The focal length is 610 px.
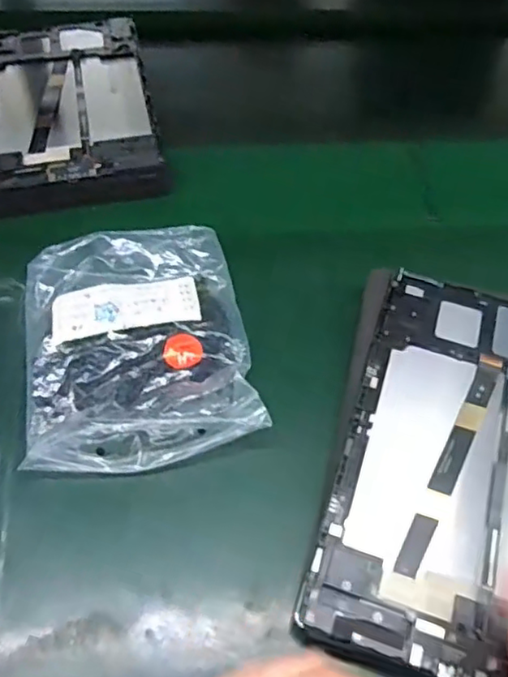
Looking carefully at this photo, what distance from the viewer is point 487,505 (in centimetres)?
33.7

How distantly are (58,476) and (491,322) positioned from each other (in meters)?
0.293

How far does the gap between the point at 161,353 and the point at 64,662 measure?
0.181 meters

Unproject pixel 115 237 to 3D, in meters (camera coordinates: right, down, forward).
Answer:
(-0.100, -0.073, 0.438)

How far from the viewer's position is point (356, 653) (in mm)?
300

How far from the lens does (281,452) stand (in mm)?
376

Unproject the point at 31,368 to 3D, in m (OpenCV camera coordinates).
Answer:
(-0.144, 0.019, 0.400)

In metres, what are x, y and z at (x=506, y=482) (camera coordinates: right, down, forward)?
(0.143, 0.081, 0.344)

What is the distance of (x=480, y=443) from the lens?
14.09 inches

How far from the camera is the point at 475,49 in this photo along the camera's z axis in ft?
3.357

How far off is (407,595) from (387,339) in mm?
154

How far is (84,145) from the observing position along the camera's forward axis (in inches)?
19.95

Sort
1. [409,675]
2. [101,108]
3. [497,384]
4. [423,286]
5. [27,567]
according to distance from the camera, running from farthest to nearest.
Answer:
[101,108] → [423,286] → [497,384] → [27,567] → [409,675]

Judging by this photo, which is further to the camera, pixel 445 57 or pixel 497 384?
pixel 445 57

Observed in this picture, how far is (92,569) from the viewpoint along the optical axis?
1.134ft

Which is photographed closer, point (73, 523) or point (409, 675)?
point (409, 675)

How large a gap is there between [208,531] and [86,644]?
83 mm

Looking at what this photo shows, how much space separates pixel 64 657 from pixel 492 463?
253 mm

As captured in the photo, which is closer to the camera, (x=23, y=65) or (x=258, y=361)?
(x=258, y=361)

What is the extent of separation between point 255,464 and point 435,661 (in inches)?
5.51

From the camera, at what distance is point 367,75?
1.118 m

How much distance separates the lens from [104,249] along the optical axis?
17.12 inches

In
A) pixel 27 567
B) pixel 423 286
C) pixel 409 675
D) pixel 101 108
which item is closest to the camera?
pixel 409 675
